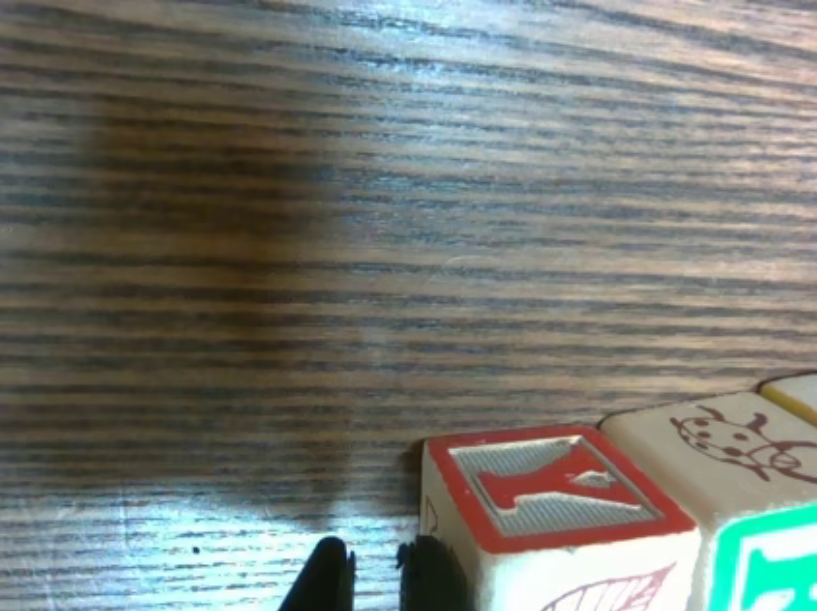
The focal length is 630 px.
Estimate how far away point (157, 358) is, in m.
0.09
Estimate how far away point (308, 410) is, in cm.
9.7
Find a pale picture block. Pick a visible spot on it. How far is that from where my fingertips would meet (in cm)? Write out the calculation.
Where the fingertips would meet: pixel (364, 571), depth ≈ 9.5 cm
Pale picture block: pixel (572, 540), depth ≈ 7.5 cm
Ahead = object depth - fingertip depth = 7.5 - 9.5 = -2.0 cm
Right of the fingertips ≈ 2.5 cm
Down from the fingertips ≈ -1.1 cm
Total distance = sqrt(ahead^2 + right^2 + down^2) = sqrt((-2.0)^2 + 2.5^2 + (-1.1)^2) = 3.4 cm
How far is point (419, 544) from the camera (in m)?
0.09
